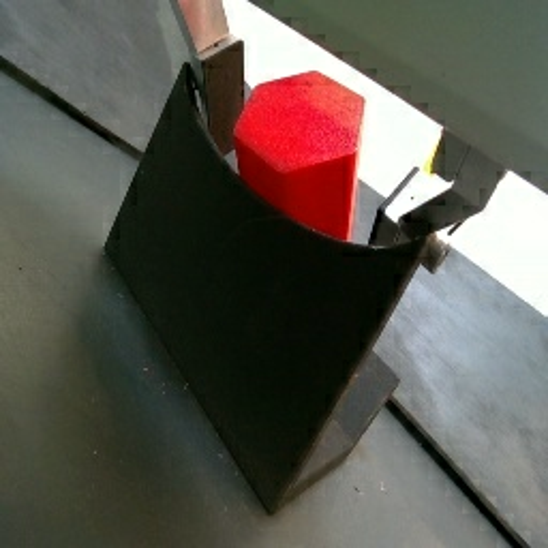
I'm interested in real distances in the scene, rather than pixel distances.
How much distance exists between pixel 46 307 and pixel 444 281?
0.38m

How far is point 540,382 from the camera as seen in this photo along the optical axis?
311mm

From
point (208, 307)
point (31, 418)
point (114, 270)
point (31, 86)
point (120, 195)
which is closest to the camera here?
point (31, 418)

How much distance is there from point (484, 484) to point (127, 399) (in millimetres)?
282

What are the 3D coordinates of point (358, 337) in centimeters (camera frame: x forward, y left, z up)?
(9.5, -2.6, -1.3)

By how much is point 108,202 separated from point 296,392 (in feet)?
0.54

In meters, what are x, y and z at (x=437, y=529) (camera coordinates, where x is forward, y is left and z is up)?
(0.173, -0.089, -0.099)

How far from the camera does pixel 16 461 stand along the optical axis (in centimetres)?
6.4

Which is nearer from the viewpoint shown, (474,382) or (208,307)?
(208,307)

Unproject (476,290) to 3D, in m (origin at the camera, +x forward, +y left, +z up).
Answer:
(0.372, -0.234, -0.012)

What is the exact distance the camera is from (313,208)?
12.0 cm

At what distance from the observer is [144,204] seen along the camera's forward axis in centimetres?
14.8

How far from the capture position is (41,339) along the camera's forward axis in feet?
0.30

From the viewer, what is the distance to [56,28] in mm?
304

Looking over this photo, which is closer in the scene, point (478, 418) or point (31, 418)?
point (31, 418)

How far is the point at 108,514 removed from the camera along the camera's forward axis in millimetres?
68

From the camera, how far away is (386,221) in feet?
0.35

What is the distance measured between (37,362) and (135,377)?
0.03m

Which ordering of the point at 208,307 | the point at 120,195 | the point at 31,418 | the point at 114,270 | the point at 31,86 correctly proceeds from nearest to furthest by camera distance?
the point at 31,418, the point at 208,307, the point at 114,270, the point at 120,195, the point at 31,86

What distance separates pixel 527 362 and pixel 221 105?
345 mm

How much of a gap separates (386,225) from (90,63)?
343 millimetres

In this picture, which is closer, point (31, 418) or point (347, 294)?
point (31, 418)

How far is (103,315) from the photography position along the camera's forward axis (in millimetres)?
118
